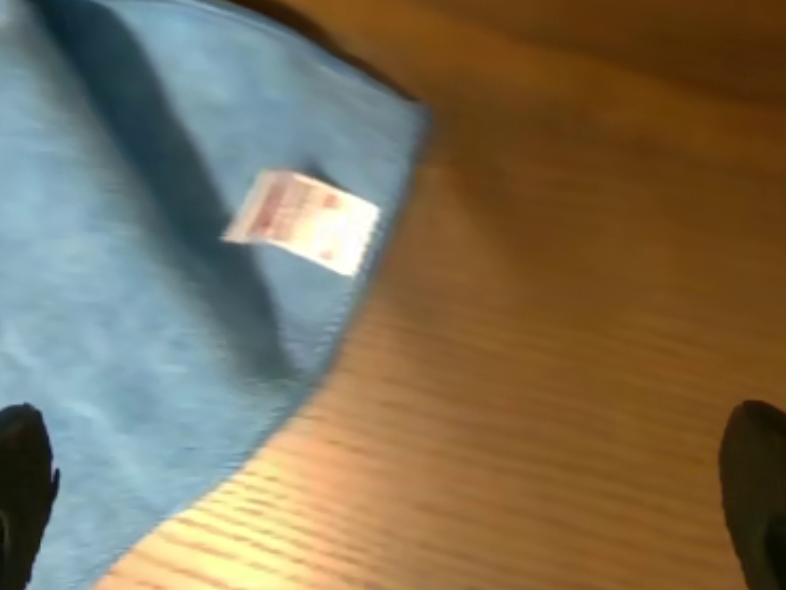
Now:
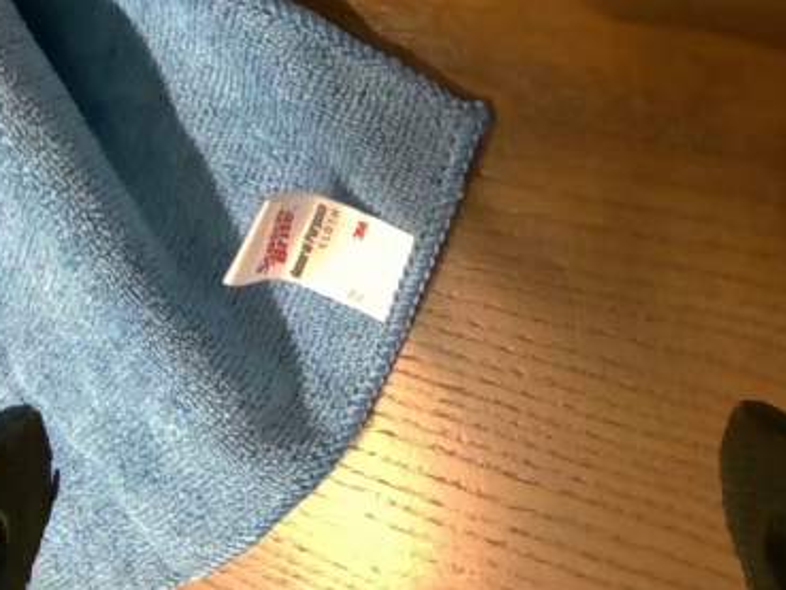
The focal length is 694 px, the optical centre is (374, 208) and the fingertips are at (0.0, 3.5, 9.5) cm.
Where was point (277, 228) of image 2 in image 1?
[266, 198]
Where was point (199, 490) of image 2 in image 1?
[192, 423]
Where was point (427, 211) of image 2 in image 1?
[386, 187]
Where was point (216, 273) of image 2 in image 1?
[215, 235]
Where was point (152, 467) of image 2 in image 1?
[150, 407]
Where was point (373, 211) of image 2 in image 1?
[343, 187]
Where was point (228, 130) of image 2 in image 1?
[222, 123]
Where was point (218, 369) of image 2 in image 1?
[217, 315]
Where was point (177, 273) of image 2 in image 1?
[183, 236]
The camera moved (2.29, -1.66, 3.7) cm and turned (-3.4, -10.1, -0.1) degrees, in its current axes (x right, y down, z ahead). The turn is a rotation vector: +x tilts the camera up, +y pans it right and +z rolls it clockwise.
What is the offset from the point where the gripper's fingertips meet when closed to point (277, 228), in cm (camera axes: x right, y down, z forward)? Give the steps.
Match in image 1: (266, 198)
Lens distortion: small
Without the rotation = (266, 198) rotated by (3.4, 10.1, 0.1) degrees = (389, 157)
Shift in x = 389 − 277 = 112 px
Pixels from centre = 389 − 374 = 15 px
Depth = (focal length × move right − pixels from centre × move ahead) / shift = (694 × 2.29 − 15 × 3.7) / 112 = (1589.26 − 55.5) / 112 = 1533.76 / 112 = 13.7 cm
Right of the camera = (x − centre x) × depth / focal length = (277 − 374) × 13.7 / 694 = -1.9 cm
Down from the camera = (y − centre y) × depth / focal length = (228 − 208) × 13.7 / 694 = 0.4 cm
Offset = (right, down, depth) − fingertips = (-1.9, 0.4, 13.7) − (0.0, 3.5, 9.5) = (-1.9, -3.1, 4.2) cm
If I closed now, would that point be between the fingertips? no
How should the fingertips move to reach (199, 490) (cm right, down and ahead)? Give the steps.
Match in image 1: (192, 423)
Lens distortion: small
Without the rotation = (192, 423) rotated by (3.4, 10.1, 0.1) degrees = (320, 373)
Shift in x = 320 − 199 = 121 px
Pixels from centre = 320 − 374 = -54 px
Depth = (focal length × move right − pixels from centre × move ahead) / shift = (694 × 2.29 − (-54) × 3.7) / 121 = (1589.26 − (-199.8)) / 121 = 1789.06 / 121 = 14.8 cm
Right of the camera = (x − centre x) × depth / focal length = (199 − 374) × 14.8 / 694 = -3.7 cm
Down from the camera = (y − centre y) × depth / focal length = (490 − 208) × 14.8 / 694 = 6.0 cm
Offset = (right, down, depth) − fingertips = (-3.7, 6.0, 14.8) − (0.0, 3.5, 9.5) = (-3.7, 2.5, 5.3) cm
If I closed now, would that point be between the fingertips? no
